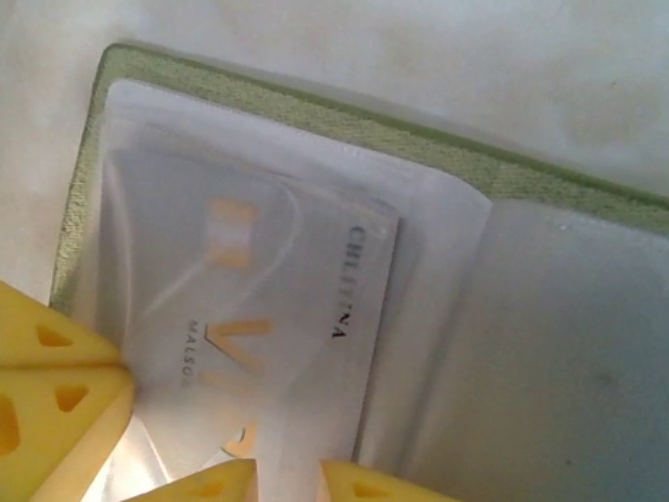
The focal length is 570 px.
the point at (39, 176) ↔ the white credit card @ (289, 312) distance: 6.3 centimeters
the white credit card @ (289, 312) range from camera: 9.4 centimeters
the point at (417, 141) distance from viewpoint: 8.8 centimeters
